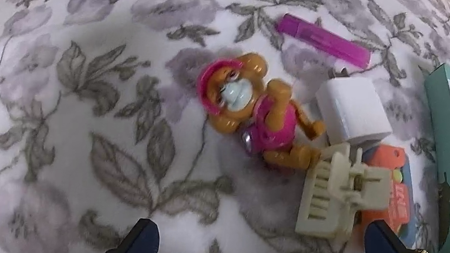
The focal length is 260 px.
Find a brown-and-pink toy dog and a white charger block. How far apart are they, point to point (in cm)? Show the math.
Brown-and-pink toy dog: pixel (248, 111), depth ≈ 14.0 cm
White charger block: pixel (353, 107), depth ≈ 15.6 cm
Offset across the image ≈ 6.5 cm
Depth offset = 15.6 - 14.0 = 1.6 cm
Straight-line distance = sqrt(offset across the image^2 + depth offset^2) = sqrt(6.5^2 + 1.6^2) = 6.7 cm
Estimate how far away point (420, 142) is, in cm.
19.3
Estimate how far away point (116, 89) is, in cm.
15.4
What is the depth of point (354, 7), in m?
0.233
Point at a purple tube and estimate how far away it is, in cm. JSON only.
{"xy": [323, 40], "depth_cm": 19.4}
